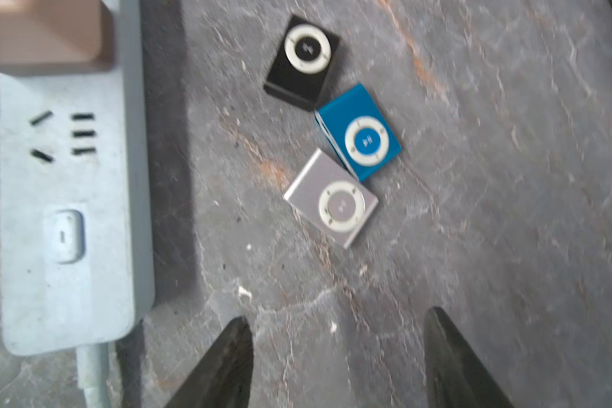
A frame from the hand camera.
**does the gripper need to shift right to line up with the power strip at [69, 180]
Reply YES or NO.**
NO

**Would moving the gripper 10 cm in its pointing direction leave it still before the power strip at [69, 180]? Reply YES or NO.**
NO

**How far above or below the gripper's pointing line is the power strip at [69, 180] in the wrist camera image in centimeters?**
up by 2.7 cm

